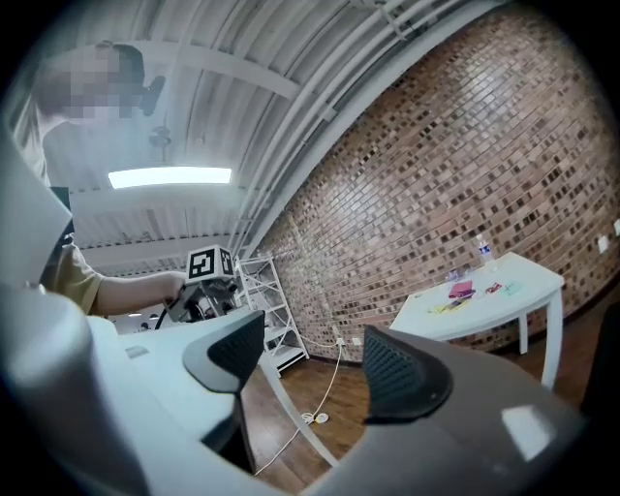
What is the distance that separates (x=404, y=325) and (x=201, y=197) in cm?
268.4

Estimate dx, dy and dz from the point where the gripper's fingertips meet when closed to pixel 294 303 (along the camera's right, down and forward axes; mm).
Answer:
(-261, 915, 2098)

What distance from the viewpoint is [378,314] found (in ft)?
3.94

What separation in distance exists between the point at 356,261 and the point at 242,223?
7.164 feet

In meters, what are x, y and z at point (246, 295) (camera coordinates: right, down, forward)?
(-0.947, 0.787, 1.983)

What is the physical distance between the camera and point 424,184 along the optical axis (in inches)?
33.66

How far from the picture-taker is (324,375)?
1450 mm

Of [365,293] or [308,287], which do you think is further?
[308,287]

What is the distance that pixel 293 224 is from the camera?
2.04 m

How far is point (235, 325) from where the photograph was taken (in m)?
0.06

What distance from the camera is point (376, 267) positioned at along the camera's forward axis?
1.20 meters

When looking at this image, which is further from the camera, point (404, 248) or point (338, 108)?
point (338, 108)

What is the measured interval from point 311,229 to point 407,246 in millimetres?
1078

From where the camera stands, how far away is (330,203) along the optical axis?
1.51 meters

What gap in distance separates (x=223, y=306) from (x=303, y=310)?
201.4cm

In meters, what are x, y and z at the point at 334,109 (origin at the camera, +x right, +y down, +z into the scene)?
(0.261, -1.456, 1.270)

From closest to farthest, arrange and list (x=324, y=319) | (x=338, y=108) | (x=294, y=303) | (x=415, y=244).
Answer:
1. (x=415, y=244)
2. (x=338, y=108)
3. (x=324, y=319)
4. (x=294, y=303)

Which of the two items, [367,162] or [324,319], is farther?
[324,319]

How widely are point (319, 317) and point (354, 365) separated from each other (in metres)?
0.74

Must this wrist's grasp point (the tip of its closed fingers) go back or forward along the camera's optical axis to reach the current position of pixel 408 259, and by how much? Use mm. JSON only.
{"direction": "forward", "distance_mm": 893}

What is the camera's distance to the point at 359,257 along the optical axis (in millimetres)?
1316

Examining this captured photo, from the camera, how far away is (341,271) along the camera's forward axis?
148.6cm

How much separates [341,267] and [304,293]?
778 mm

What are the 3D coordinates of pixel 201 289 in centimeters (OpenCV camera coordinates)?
(-17.9, 7.6, 20.0)

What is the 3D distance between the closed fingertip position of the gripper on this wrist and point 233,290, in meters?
0.22

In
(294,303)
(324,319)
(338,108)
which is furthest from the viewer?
(294,303)

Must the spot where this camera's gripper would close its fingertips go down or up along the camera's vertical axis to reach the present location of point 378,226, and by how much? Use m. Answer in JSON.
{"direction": "up", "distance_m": 0.190}
